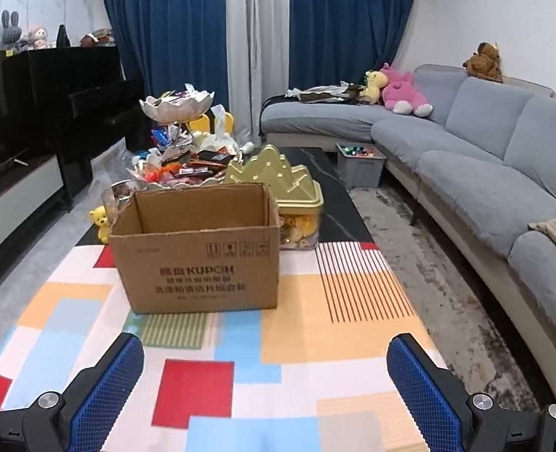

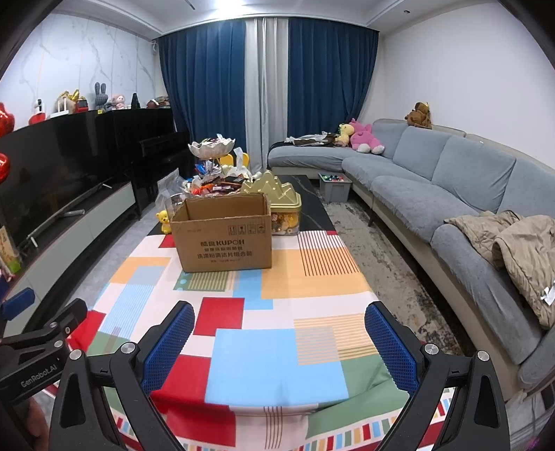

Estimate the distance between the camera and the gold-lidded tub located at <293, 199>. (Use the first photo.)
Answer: 1.9 ft.
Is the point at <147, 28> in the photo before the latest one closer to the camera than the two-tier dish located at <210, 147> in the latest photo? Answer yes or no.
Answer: No.
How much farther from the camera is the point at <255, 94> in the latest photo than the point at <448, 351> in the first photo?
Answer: 5.3 ft.
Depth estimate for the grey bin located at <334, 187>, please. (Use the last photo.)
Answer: 6.2 ft.
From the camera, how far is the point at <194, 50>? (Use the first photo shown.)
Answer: 7.6 ft.
